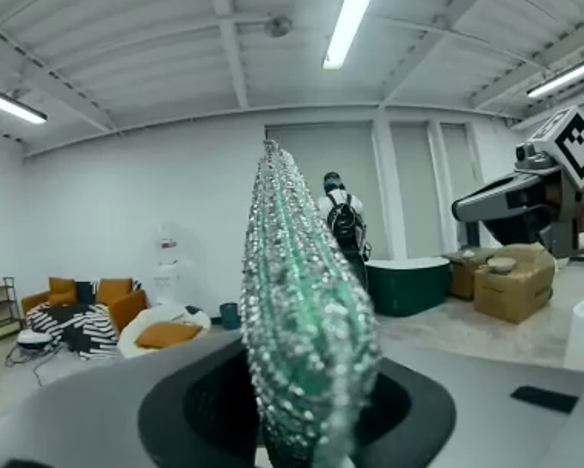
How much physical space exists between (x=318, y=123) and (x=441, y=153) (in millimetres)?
1967

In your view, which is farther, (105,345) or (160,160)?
(160,160)

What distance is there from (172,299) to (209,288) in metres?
0.502

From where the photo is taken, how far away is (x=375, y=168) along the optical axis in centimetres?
318.5

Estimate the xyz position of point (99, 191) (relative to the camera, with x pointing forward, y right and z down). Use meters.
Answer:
(2.600, -2.656, -0.529)

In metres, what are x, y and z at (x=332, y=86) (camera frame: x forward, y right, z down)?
(2.624, 0.536, -1.892)

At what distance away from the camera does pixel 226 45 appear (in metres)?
1.481

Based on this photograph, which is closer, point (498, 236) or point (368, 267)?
point (498, 236)

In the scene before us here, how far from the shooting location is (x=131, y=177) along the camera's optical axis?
266.5 cm

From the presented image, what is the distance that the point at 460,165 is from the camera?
3.256 m

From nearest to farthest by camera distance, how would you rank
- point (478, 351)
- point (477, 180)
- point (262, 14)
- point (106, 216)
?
point (262, 14) < point (478, 351) < point (106, 216) < point (477, 180)

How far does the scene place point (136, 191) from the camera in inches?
105.48

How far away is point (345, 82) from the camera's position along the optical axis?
8.279ft

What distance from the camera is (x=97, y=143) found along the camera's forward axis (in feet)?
8.438

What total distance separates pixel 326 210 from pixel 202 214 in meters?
1.588

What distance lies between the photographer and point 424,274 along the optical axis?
2.454 m

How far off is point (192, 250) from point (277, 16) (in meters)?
2.596

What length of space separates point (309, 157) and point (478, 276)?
2547 millimetres

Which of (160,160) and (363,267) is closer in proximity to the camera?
(363,267)

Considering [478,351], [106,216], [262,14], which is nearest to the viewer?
[262,14]

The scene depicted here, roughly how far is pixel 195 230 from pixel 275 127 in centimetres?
174.6

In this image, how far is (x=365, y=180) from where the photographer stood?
3173 millimetres

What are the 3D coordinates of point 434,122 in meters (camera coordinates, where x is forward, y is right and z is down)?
(3.074, 2.262, -1.719)
